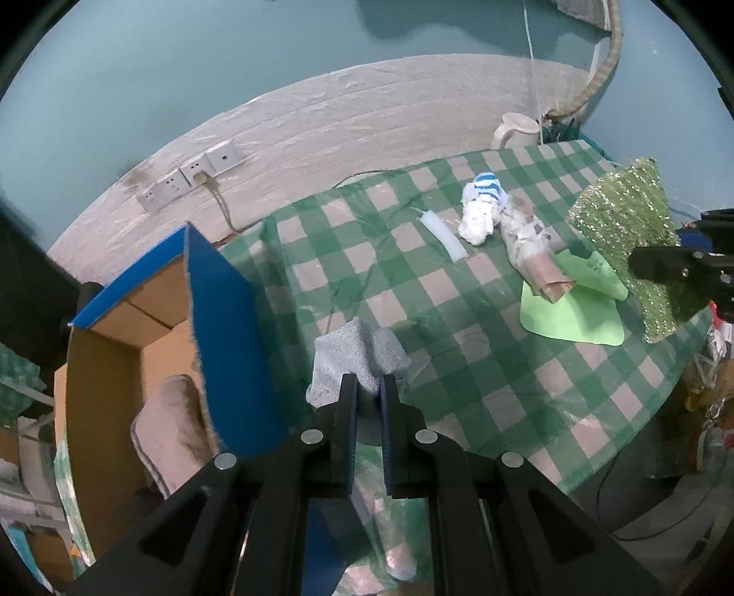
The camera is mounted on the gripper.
camera-to-blue cardboard box near (230, 330) distance	8 in.
estimated depth of the light green cloth near (574, 312)	10 in.
distance to the checked tablecloth near (413, 284) minus distance to the grey sock near (358, 358)	6 in.
the white plastic strip near (443, 234) depth value	11 in.
